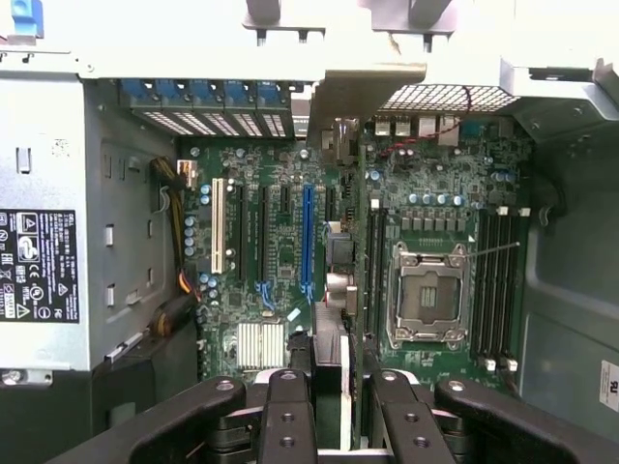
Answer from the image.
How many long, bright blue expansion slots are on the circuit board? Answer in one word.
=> One
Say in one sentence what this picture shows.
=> A black gripper reaches into an open desktop computer case with a green motherboard inside.
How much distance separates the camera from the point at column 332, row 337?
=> Around 13.5 cm
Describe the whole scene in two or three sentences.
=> An open computer case is seen from above, with a green circuit board full of slots, connectors and small components. A metal box with a black label of white text and symbols is on the left, and the case's grey metal wall is on the right. A black gripper reaches in from the bottom, its jaws around a part standing upright in the middle.
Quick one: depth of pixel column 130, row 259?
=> Around 26.7 cm
